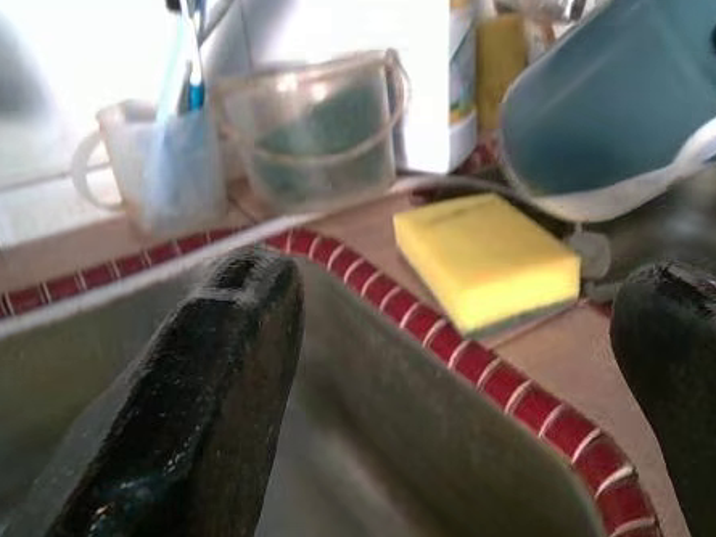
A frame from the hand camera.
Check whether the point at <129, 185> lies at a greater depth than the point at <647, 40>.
yes
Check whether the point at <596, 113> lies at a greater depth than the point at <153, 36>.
no
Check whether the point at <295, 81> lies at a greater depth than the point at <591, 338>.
yes
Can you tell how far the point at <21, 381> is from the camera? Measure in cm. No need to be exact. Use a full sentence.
The distance between the lens and the point at <21, 381> is 39 cm.
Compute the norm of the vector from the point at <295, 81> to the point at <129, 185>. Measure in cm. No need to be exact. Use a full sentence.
The point at <295, 81> and the point at <129, 185> sit about 13 cm from each other.
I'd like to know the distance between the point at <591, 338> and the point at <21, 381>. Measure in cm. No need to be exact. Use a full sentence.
The straight-line distance between the point at <591, 338> and the point at <21, 381> is 32 cm.
